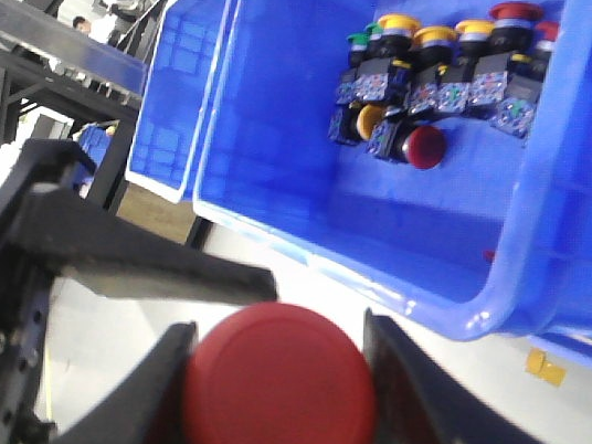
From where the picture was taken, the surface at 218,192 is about 0.584 m away.
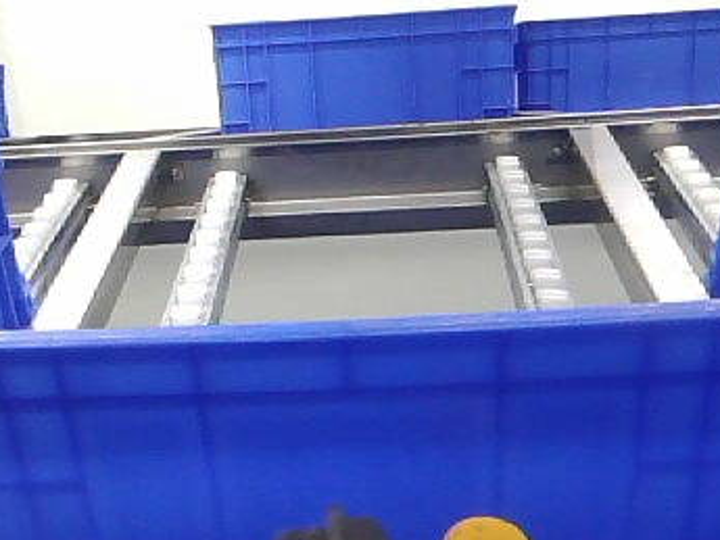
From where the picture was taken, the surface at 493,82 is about 1.422 m away.
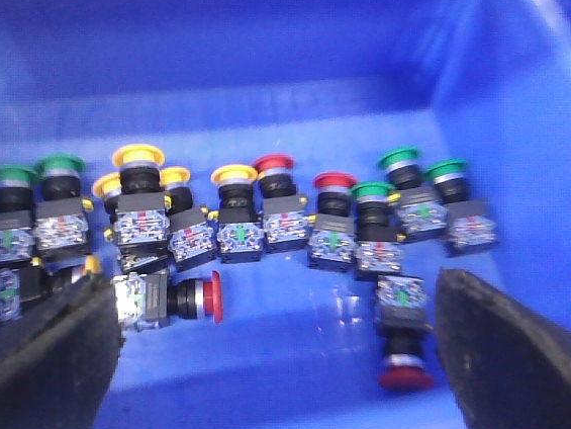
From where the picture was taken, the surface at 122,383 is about 0.356 m away.
